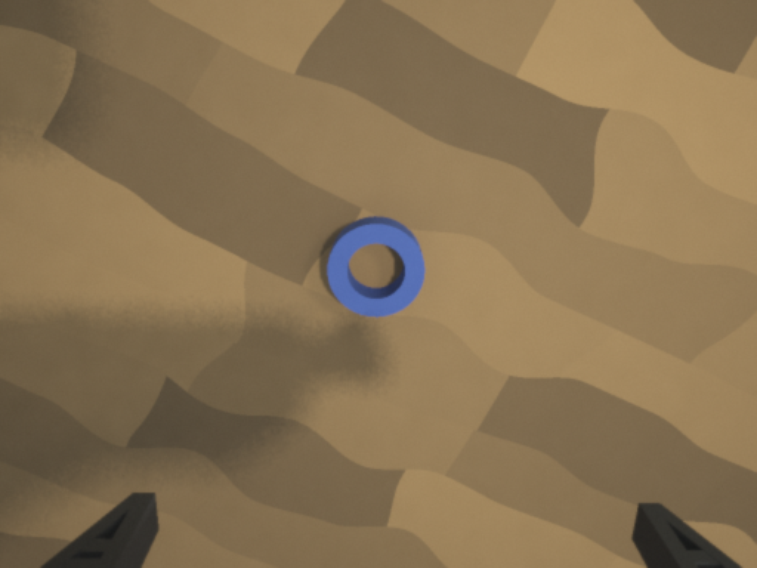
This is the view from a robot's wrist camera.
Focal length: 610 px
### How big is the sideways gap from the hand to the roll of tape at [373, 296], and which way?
Left by 6 mm

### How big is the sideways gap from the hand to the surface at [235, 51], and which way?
Left by 77 mm

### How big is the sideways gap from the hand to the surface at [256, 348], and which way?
Left by 77 mm

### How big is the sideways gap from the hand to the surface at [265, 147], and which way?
Left by 65 mm

